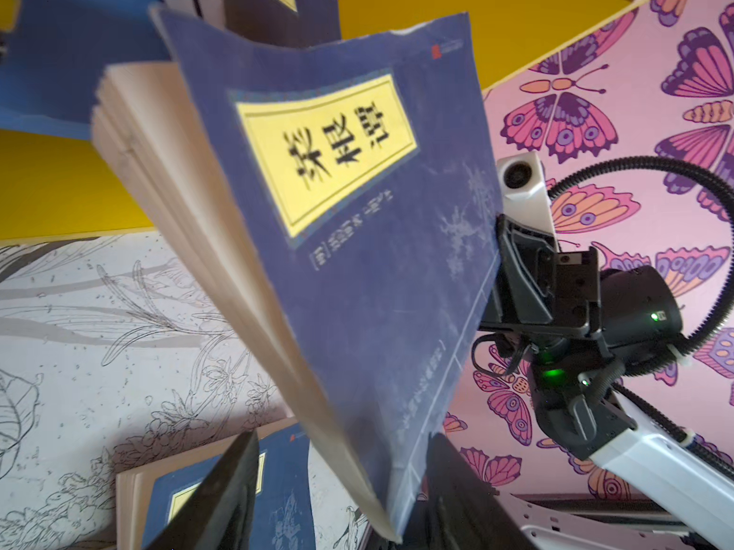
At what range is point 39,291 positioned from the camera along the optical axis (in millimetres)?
197

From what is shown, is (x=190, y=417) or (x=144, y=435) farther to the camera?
(x=190, y=417)

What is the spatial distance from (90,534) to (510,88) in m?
0.743

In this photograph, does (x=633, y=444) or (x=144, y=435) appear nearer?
(x=144, y=435)

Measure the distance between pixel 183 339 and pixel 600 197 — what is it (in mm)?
659

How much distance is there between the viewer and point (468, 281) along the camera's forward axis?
16.2cm

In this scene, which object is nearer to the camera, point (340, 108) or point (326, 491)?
point (340, 108)

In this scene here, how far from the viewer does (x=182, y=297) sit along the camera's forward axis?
289mm

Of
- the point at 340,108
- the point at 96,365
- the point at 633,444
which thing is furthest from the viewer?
the point at 633,444

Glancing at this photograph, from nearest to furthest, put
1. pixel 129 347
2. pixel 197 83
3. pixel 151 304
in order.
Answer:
pixel 197 83
pixel 129 347
pixel 151 304

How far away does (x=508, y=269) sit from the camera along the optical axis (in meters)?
0.220

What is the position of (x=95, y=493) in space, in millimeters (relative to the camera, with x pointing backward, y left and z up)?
(-197, 180, -135)

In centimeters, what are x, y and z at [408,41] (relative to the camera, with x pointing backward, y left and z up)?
(-13.7, -1.7, 9.4)

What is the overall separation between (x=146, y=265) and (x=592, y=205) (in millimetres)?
667

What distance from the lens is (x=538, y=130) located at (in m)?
0.581

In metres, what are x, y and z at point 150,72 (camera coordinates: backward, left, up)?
(-0.056, 0.041, 0.036)

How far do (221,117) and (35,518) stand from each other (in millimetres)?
255

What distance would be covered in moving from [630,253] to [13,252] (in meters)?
0.779

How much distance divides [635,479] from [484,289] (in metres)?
0.282

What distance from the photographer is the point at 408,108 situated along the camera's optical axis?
0.132 m

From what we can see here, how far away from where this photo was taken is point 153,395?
0.243 m

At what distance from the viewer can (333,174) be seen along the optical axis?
88 mm

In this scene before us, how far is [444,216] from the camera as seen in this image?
149 millimetres
